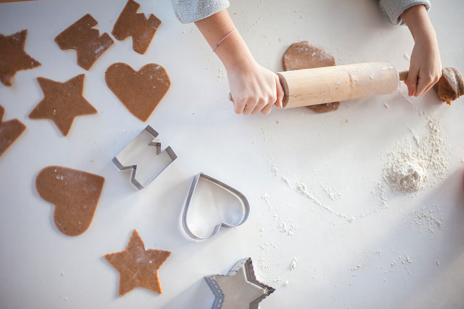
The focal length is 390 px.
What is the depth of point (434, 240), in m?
0.548
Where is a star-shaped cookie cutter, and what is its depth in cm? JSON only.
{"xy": [238, 287], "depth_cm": 46.2}
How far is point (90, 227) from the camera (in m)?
0.458
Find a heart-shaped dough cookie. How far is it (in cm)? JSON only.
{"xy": [70, 197], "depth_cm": 45.9}
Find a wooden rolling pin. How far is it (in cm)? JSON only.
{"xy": [336, 84], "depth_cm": 49.3}
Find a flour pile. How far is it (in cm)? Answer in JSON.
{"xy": [417, 160], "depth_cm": 54.9}
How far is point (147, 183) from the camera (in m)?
0.467
